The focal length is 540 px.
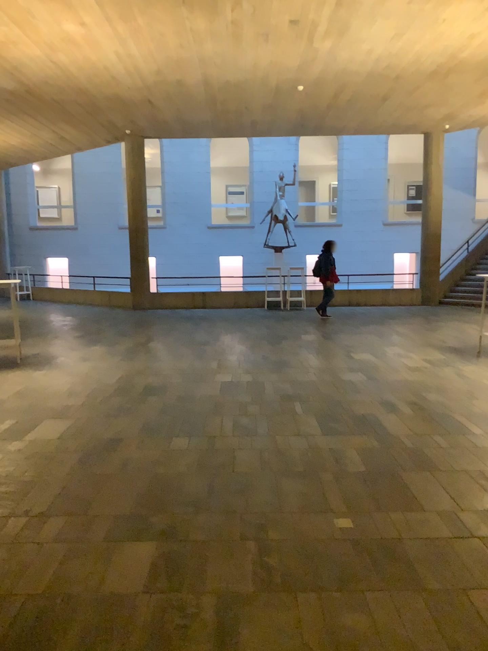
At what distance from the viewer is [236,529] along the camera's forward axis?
3.00 metres

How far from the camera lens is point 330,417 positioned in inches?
196

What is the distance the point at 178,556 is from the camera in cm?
272

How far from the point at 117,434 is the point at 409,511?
247cm

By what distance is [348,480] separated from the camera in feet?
11.9

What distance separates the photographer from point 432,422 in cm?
482

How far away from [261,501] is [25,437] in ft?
7.54

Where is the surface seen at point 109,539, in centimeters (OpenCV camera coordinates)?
(-72, 119, 290)

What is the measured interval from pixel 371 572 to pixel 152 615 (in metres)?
1.05

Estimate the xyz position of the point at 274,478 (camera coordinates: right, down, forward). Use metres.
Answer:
(0.21, 1.09, 3.67)

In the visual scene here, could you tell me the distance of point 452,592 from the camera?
2434 millimetres

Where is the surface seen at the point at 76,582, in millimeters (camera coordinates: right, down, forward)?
(-781, 1236, 2525)

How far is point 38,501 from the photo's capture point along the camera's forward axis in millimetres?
3387

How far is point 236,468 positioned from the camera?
3857 millimetres

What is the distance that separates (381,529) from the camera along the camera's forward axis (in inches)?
118
